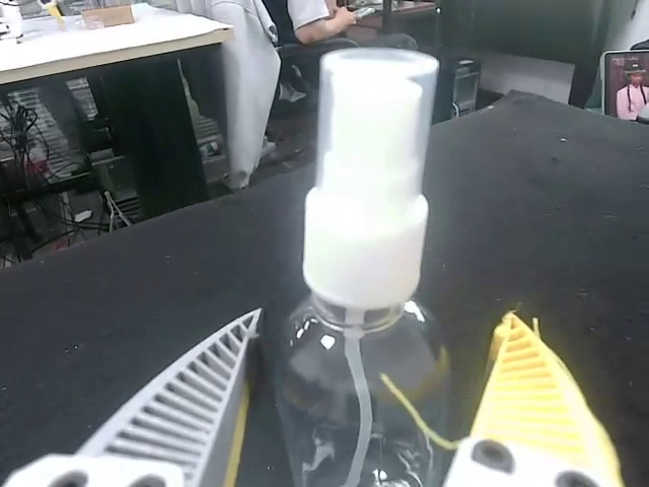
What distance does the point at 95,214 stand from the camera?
1.165 metres

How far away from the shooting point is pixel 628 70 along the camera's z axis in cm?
101.2

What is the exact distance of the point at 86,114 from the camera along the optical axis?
3.566ft

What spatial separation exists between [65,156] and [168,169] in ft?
1.003

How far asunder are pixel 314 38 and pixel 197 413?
1.236 m

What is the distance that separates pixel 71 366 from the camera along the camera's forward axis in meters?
0.220

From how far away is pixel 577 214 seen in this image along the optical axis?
298mm

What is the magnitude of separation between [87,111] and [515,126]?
0.994 m

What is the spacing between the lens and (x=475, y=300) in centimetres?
23.8

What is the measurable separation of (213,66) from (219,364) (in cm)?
111.9

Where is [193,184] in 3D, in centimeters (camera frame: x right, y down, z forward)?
(-28.2, -12.7, 110.0)

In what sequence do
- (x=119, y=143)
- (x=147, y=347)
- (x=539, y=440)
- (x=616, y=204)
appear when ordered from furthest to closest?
(x=119, y=143) > (x=616, y=204) > (x=147, y=347) > (x=539, y=440)

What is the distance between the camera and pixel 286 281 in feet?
0.858

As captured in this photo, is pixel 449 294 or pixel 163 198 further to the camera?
pixel 163 198

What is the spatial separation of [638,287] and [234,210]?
24.8 cm

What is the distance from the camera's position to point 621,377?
197mm

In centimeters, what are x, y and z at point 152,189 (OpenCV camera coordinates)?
(-36.9, -11.1, 107.1)

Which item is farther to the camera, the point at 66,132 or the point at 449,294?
the point at 66,132

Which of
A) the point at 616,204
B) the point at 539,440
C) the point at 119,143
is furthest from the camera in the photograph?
the point at 119,143

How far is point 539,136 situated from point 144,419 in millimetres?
400

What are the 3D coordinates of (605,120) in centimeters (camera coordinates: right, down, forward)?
(26.5, -10.5, 41.5)

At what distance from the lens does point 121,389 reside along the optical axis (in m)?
0.207

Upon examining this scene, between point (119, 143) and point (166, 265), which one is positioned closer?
point (166, 265)
